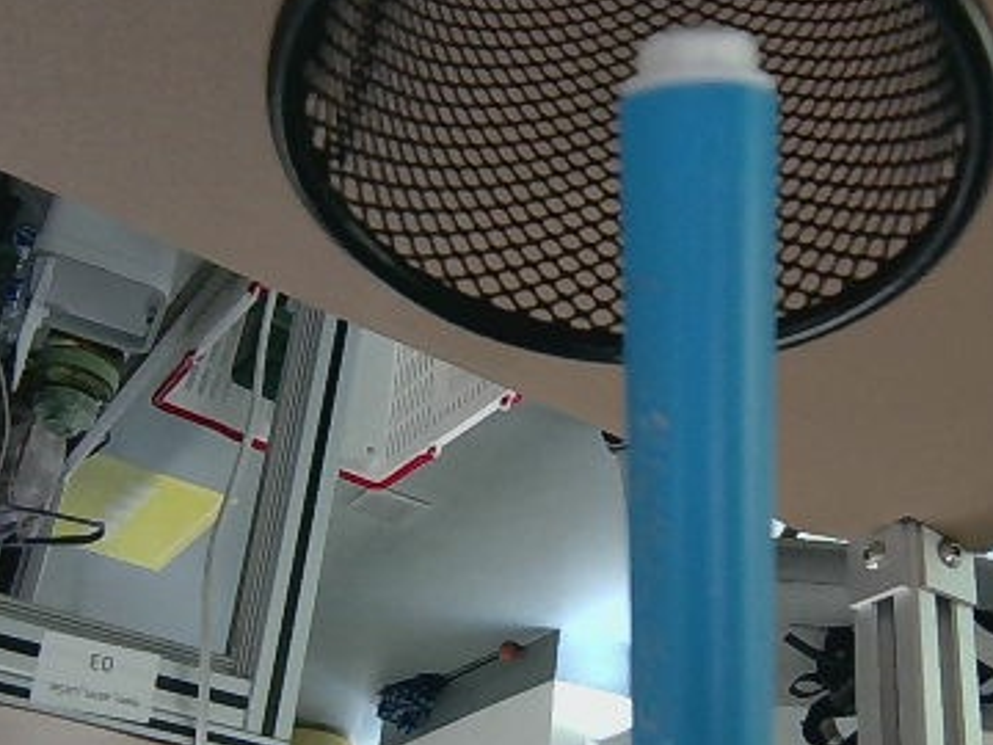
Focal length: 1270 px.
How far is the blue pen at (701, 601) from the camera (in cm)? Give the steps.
Physical size ≈ 1.2 cm
Opposite edges: (630, 601), (773, 601)
Size in pixels = 773 - 630 = 143 px
Depth = focal length × physical size / size in pixels = 1270 × 1.2 / 143 = 10.7 cm
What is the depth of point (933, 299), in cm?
33.8
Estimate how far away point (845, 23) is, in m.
0.199
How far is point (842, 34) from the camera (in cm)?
19.9
